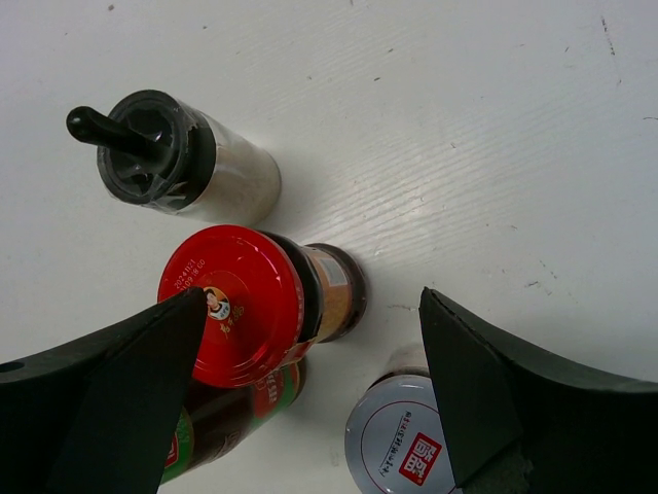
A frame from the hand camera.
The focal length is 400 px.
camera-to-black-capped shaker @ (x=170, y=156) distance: 204 mm
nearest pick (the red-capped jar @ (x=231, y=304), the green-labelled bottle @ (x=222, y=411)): the red-capped jar
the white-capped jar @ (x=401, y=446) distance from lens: 175 mm
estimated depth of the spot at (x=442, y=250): 265 mm
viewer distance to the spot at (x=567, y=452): 63 mm
